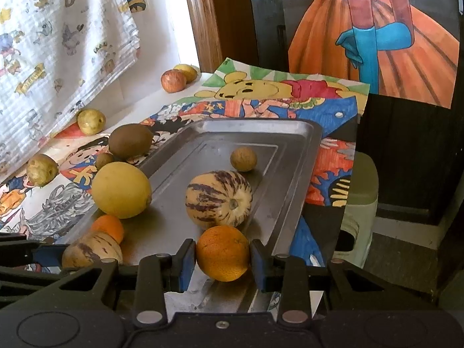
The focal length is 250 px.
Prompt: Cutting a strip off one side of this photo to lose the green stool at (355, 238) but keep the striped melon at (219, 197), which side should I cut, left or right?
Response: Right.

Prompt: Is it wrong to say that the striped melon at (219, 197) sits right of the green stool at (355, 238) from the camera's point of view?
Response: Yes.

Prompt: With equal real widths, which would appear wider in the image: the green stool at (355, 238) or the yellow fruit at (121, 191)?
Response: The yellow fruit.

Prompt: If the small brown fruit at (242, 157) were pushed straight away from the kiwi at (130, 140), which way would it move from the camera's view, right or left?
Response: Right.

Prompt: Which piece, right or left, would the small brown fruit at (242, 157) land in if the picture were sliced top to bottom at a point between the yellow fruit at (121, 191) and the small brown fruit at (242, 157)?
Response: Right.

Prompt: If the yellow fruit at (121, 191) and the green stool at (355, 238) were towed in a line straight toward the camera, would the yellow fruit at (121, 191) be in front?
Response: Yes.

